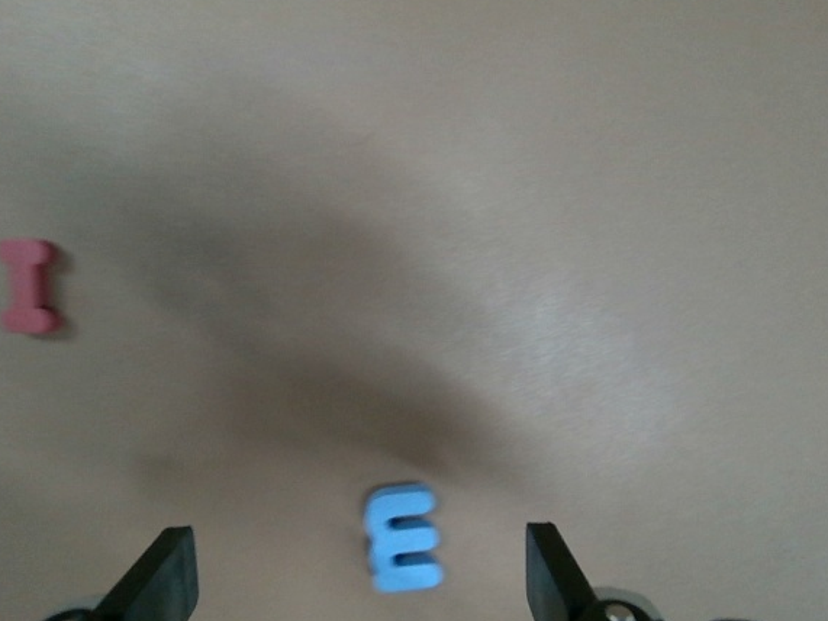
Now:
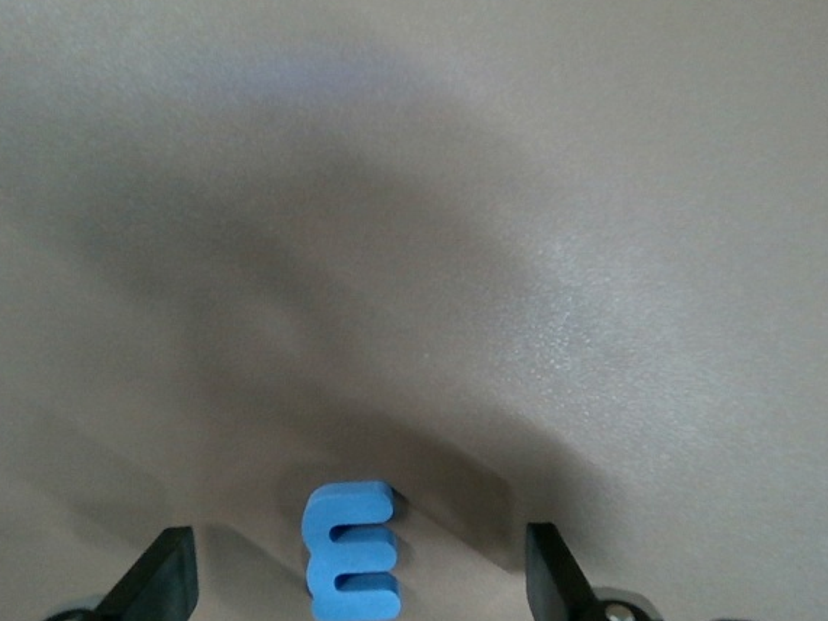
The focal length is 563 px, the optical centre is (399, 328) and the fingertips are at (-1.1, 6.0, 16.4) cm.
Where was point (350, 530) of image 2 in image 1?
[402, 520]
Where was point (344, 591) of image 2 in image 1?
[398, 566]
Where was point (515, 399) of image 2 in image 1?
[516, 419]
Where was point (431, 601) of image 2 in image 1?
[463, 572]
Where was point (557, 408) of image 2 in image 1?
[547, 424]
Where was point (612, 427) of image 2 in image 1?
[588, 436]
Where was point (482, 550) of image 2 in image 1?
[500, 533]
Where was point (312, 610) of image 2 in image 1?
[374, 582]
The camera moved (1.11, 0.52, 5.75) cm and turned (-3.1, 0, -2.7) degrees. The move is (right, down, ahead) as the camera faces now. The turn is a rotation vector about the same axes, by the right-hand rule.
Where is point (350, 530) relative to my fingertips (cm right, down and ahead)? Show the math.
Match in image 1: (402, 520)
Lens distortion: small
Without the rotation = (402, 520) rotated by (3.1, 0, 2.7) degrees = (394, 487)
Disparity in x = 394 − 350 = 44 px
Pixels from centre = 394 − 399 = -5 px
Depth = (focal length × move right − pixels from centre × move ahead) ÷ disparity = (563 × 1.11 − (-5) × 5.75) ÷ 44 = (624.93 − (-28.75)) ÷ 44 = 653.68 ÷ 44 = 14.9 cm
Right of the camera = (x − centre x) × depth ÷ focal length = (350 − 399) × 14.9 ÷ 563 = -1.3 cm
Down from the camera = (y − centre y) × depth ÷ focal length = (530 − 328) × 14.9 ÷ 563 = 5.3 cm
Offset = (right, down, depth) − fingertips = (-1.3, 5.3, 14.9) − (-1.1, 6.0, 16.4) = (-0.2, -0.7, -1.5) cm
If I closed now, would that point be between the fingertips? yes
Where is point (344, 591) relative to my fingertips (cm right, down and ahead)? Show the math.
Match in image 1: (398, 566)
Lens distortion: small
Without the rotation = (398, 566) rotated by (3.1, 0, 2.7) degrees = (388, 531)
Disparity in y = 531 − 591 = -60 px
Pixels from centre = 531 − 328 = 203 px
Depth = (focal length × move down − pixels from centre × move ahead) ÷ disparity = (563 × 0.52 − 203 × 5.75) ÷ (-60) = (292.76 − 1167.25) ÷ (-60) = -874.49 ÷ (-60) = 14.6 cm
Right of the camera = (x − centre x) × depth ÷ focal length = (344 − 399) × 14.6 ÷ 563 = -1.4 cm
Down from the camera = (y − centre y) × depth ÷ focal length = (591 − 328) × 14.6 ÷ 563 = 6.8 cm
Offset = (right, down, depth) − fingertips = (-1.4, 6.8, 14.6) − (-1.1, 6.0, 16.4) = (-0.3, 0.8, -1.8) cm
If I closed now, would that point be between the fingertips? yes
